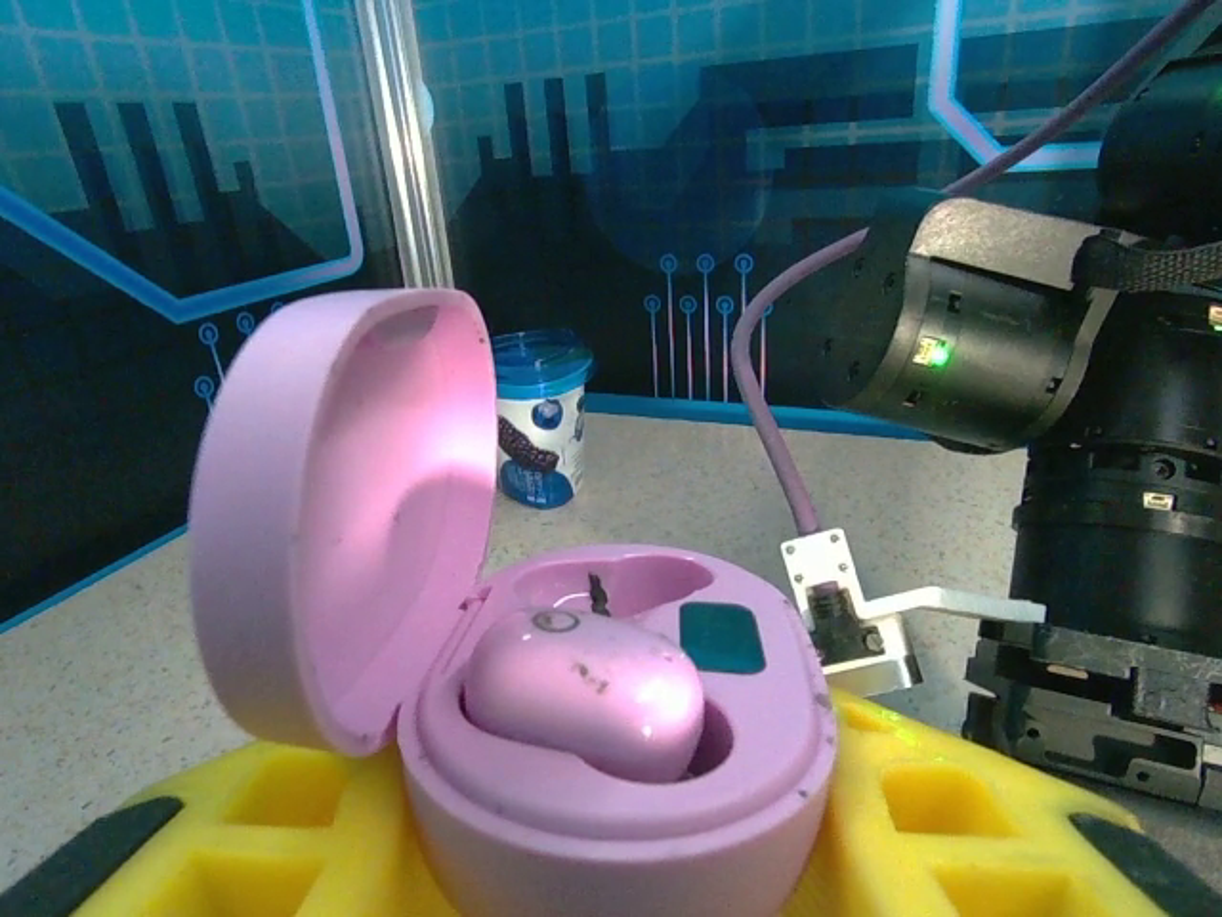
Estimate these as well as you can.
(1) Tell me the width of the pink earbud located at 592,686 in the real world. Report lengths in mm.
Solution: 13mm.
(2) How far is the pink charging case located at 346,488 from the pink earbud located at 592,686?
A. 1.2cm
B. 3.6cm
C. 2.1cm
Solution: B
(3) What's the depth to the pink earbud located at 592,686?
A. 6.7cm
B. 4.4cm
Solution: A
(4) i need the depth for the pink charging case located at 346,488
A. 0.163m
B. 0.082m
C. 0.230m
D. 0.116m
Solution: B
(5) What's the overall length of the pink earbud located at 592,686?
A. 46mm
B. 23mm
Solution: B
